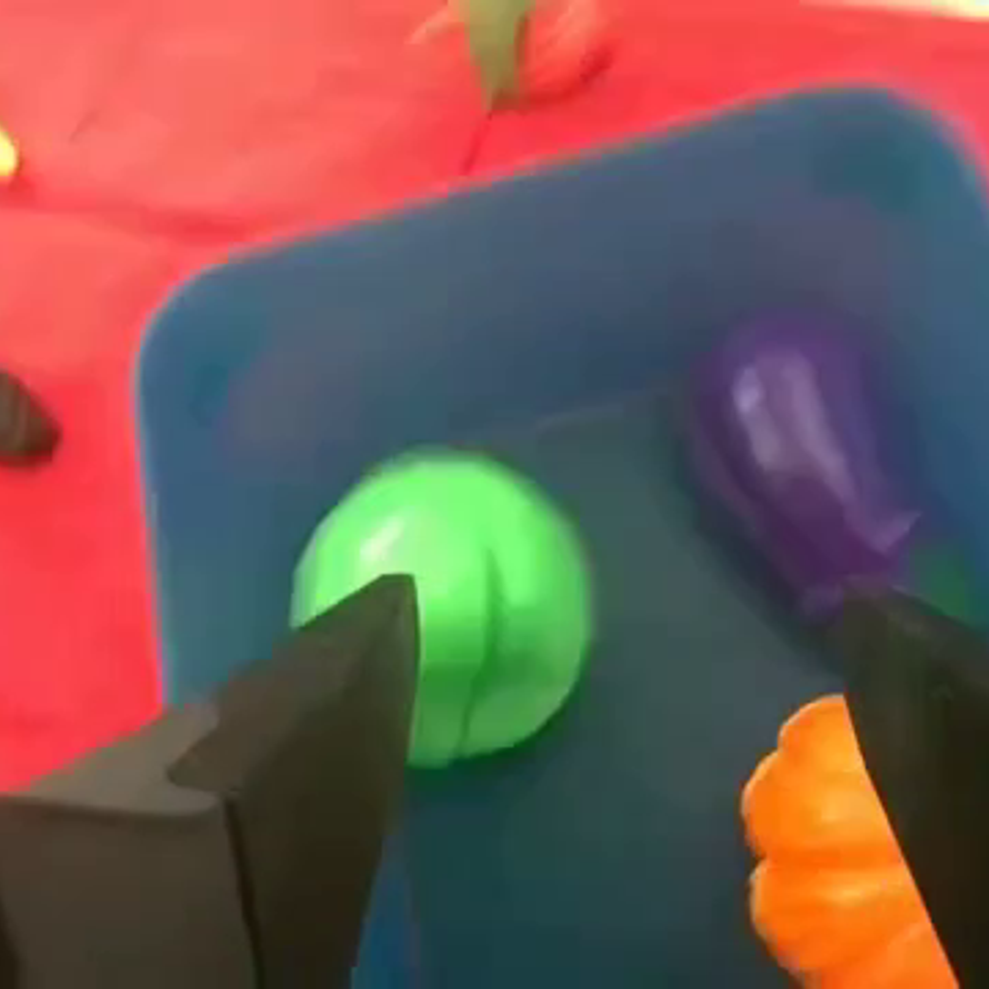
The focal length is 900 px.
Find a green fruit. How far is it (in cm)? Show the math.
Pixel: (440, 520)
Opposite edges: (359, 483), (549, 715)
Span in the image = sqrt((549 - 359)^2 + (715 - 483)^2) = 300 px
Physical span: about 4.8 cm
Depth = focal length * physical span / span in the image = 900 * 4.8 / 300 = 14.4 cm
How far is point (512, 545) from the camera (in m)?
0.138
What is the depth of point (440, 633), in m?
0.133
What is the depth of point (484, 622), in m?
0.134
